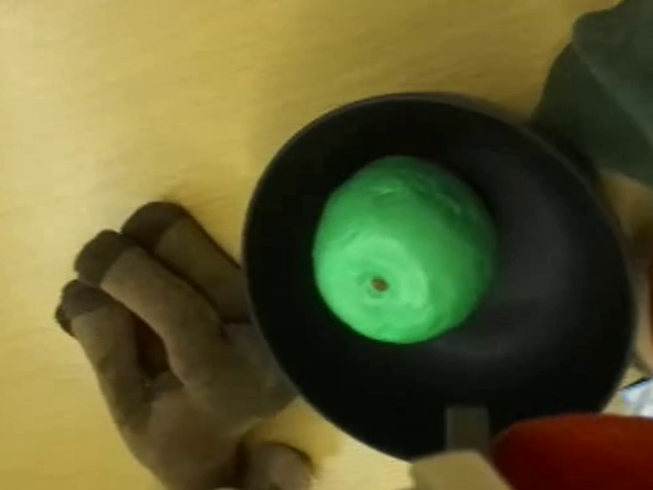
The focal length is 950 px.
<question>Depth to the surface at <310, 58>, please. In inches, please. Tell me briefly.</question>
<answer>Around 17.6 in.</answer>
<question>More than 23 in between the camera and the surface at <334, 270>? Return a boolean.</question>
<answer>False</answer>
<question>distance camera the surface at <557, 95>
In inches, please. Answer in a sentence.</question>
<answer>That's 15.2 in.</answer>
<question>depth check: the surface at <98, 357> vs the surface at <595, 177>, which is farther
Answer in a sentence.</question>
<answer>The surface at <98, 357>, it's more distant.</answer>
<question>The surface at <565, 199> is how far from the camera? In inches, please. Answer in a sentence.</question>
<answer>I'd estimate 16.2 in.</answer>
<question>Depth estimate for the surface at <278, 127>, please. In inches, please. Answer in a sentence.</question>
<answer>That's 18.4 in.</answer>
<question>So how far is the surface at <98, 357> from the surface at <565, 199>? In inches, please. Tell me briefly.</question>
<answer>Close to 10.0 in.</answer>
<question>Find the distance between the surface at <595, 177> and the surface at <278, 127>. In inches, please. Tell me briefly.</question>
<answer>Looks like 6.2 in.</answer>
